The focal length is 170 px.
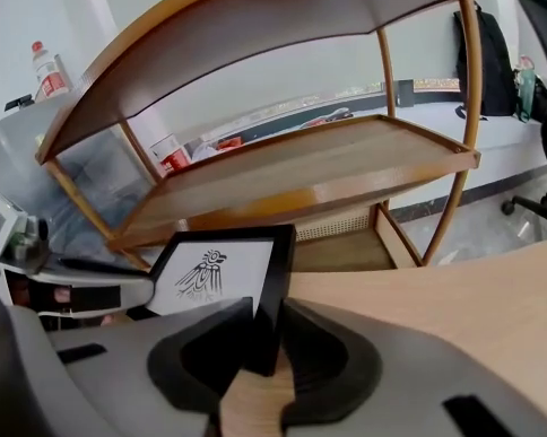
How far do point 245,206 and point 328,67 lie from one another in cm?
58.8

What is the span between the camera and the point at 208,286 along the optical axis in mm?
127

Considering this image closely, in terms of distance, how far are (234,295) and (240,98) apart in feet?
1.976

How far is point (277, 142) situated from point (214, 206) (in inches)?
9.83

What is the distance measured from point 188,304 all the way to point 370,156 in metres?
0.330

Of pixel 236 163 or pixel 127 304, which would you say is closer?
pixel 127 304

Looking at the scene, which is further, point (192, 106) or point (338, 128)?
point (192, 106)

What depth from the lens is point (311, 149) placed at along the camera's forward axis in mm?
353

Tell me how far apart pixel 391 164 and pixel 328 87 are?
44.3cm

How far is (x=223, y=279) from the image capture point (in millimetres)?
127

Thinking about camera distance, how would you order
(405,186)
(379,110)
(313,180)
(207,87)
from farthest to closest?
(379,110) > (207,87) > (313,180) > (405,186)

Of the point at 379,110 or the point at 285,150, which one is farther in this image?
the point at 379,110

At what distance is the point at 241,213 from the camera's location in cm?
20.0

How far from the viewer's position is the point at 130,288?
0.358 ft

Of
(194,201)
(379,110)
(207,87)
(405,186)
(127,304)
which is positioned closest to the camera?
(127,304)

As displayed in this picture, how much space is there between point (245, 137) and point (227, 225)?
24.17 inches

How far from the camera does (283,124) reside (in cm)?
67.0

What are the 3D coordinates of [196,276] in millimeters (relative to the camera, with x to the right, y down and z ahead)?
(-66, 50, 135)

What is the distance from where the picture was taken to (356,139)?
326mm

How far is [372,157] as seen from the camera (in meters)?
0.262

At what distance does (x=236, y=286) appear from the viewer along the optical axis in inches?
4.82

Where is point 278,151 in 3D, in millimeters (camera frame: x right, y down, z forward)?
(13, -158, 390)

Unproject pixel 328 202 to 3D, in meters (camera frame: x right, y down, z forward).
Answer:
(0.062, -0.018, 0.187)
